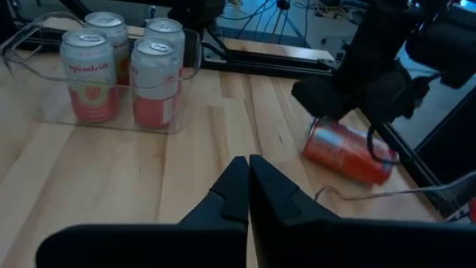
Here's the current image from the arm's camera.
Q1. Would the white can near column 155, row 66 be in the half of this photo touching the neighbouring image if the neighbour went on the left?
A1. yes

Q2. If the arm slides the red can near column 336, row 148 to the right in the image, does that move it away from or toward the white can near column 155, row 66?
A2. away from

